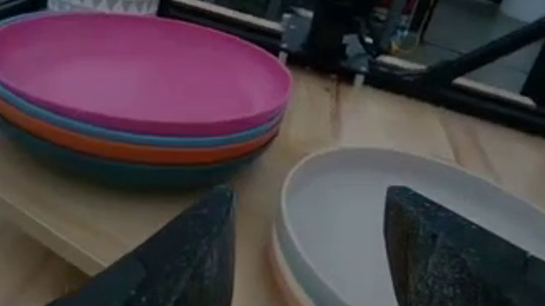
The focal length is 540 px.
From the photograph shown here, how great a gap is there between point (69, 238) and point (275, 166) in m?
0.155

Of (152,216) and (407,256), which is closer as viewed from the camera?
(407,256)

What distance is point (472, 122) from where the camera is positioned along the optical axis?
722 mm

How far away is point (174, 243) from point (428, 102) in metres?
0.715

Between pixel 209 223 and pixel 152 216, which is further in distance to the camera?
pixel 152 216

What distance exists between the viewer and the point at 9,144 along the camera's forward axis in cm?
31.7

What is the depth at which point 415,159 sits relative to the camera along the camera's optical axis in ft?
1.181

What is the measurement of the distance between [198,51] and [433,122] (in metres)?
0.377

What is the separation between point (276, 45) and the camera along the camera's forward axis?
0.728 meters

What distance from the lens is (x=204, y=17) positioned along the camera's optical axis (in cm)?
77.9

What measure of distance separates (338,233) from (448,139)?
37.4 cm

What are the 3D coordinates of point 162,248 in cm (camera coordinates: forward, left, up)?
(7.8, 1.6, -1.3)

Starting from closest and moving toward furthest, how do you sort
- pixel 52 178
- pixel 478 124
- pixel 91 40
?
pixel 52 178 → pixel 91 40 → pixel 478 124

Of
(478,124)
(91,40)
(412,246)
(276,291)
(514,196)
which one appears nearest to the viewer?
(412,246)

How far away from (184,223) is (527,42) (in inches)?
28.29

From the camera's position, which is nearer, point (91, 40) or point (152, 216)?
point (152, 216)

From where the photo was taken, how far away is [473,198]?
35.6cm

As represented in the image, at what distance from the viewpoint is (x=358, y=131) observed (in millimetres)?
592

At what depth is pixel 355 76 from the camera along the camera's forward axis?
2.387 feet

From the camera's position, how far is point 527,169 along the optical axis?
0.629 m

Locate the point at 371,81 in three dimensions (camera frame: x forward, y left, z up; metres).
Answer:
(0.740, -0.136, 0.099)

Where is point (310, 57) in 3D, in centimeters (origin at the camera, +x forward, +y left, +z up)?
(72.3, -5.1, 12.8)

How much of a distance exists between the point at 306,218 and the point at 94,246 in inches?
4.59
